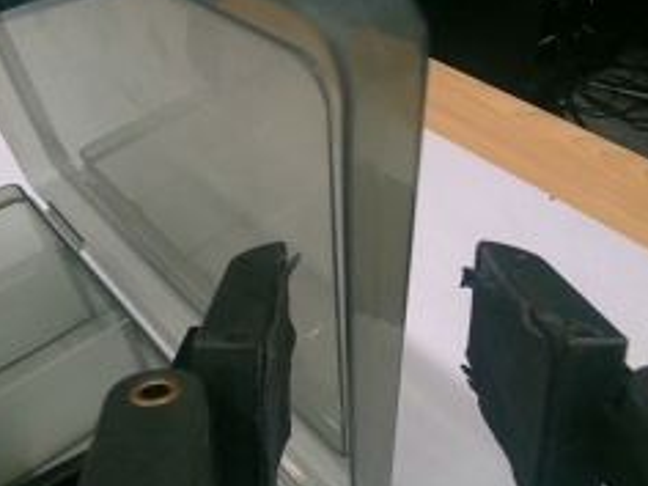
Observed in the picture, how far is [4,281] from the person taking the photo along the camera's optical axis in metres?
0.209

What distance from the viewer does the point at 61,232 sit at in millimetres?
220

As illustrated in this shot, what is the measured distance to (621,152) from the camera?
0.364 m

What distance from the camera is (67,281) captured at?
0.226 metres

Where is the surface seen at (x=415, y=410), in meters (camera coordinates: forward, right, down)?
(0.216, 0.033, 0.061)

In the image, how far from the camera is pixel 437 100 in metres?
0.400

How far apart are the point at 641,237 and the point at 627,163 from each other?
0.066m

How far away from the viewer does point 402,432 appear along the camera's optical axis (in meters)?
0.209

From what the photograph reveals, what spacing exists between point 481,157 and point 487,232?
0.286 feet

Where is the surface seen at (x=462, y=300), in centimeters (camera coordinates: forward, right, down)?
(25.3, 5.9, 2.5)

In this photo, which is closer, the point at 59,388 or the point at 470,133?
the point at 59,388

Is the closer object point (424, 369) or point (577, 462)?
point (577, 462)

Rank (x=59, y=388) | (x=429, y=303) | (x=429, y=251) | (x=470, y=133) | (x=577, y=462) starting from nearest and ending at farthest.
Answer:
(x=577, y=462)
(x=59, y=388)
(x=429, y=303)
(x=429, y=251)
(x=470, y=133)

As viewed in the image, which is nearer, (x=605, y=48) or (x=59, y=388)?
(x=59, y=388)

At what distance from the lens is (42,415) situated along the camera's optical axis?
7.33 inches

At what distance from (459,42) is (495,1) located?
125 mm

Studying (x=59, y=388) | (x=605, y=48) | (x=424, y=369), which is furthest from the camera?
(x=605, y=48)

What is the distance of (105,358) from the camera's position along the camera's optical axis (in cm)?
19.2

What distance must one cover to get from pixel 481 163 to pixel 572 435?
0.265 meters

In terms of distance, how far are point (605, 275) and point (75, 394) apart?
21.9cm

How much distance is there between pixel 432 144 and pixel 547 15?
1.239m

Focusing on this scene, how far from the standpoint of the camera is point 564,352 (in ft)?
0.226

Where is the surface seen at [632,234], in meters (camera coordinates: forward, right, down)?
(0.310, 0.162, -0.004)
